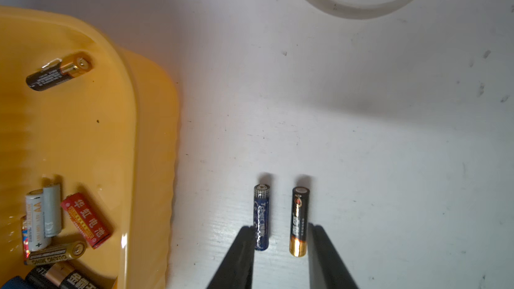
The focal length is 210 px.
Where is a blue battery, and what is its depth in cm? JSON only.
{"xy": [261, 216], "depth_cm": 16.5}
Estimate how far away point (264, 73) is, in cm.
17.0
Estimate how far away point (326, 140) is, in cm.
16.9
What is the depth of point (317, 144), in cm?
16.9
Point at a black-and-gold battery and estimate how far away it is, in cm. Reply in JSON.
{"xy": [299, 220], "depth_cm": 16.2}
